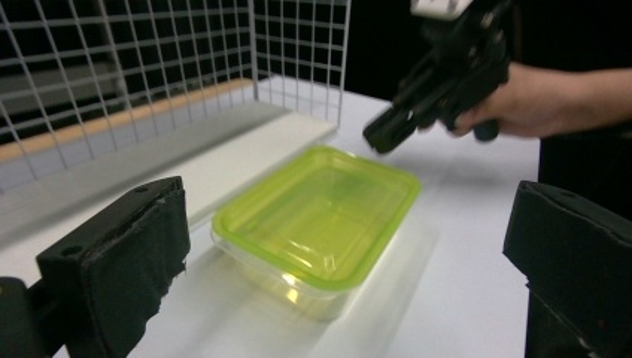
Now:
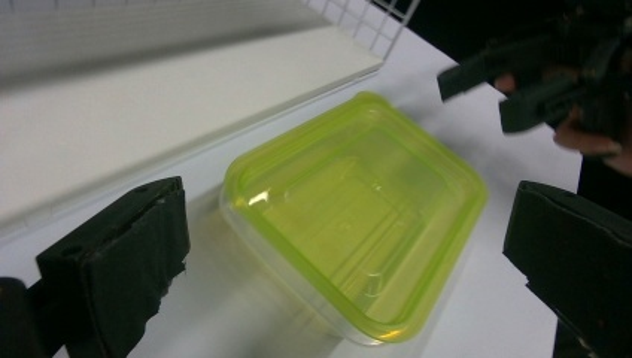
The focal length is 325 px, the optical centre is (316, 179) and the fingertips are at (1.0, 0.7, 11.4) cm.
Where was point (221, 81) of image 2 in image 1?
[212, 171]
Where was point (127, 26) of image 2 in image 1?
[140, 156]
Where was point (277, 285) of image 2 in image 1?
[275, 296]
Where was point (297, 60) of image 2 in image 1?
[267, 142]
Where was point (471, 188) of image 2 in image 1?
[407, 184]
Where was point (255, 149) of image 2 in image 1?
[233, 200]
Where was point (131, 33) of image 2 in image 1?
[144, 160]
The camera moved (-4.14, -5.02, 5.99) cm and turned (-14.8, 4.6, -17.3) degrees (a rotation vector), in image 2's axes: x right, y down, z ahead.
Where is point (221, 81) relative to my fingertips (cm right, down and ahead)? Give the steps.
Same point in image 1: (212, 171)
Lens distortion: small
With the camera's turn undone = (212, 171) rotated by (14.8, -4.6, 17.3) degrees = (197, 46)
Disparity in y = 46 - 81 = -35 px
Pixels from centre = 46 - 179 = -133 px
Depth = (focal length × move down - pixels from centre × move ahead) / disparity = (325 × (-5.02) - (-133) × 5.99) / (-35) = (-1631.5 - (-796.67)) / (-35) = -834.83 / (-35) = 23.9 cm
Right of the camera = (x - centre x) × depth / focal length = (221 - 316) × 23.9 / 325 = -7.0 cm
Down from the camera = (y - centre y) × depth / focal length = (81 - 179) × 23.9 / 325 = -7.2 cm
From the fingertips = (right, down, depth) - fingertips = (-7.0, -7.2, 23.9) - (1.0, 0.7, 11.4) = (-8.0, -7.9, 12.5) cm
Between the fingers? no
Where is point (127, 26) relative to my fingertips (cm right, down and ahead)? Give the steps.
Same point in image 1: (140, 156)
Lens distortion: small, but the parallax is too slight for a reliable depth
Estimated depth ≈ 24.8 cm
Right of the camera ≈ -14.6 cm
Down from the camera ≈ -11.8 cm
From the fingertips = (right, down, depth) - fingertips = (-14.6, -11.8, 24.8) - (1.0, 0.7, 11.4) = (-15.6, -12.5, 13.4) cm
Between the fingers? no
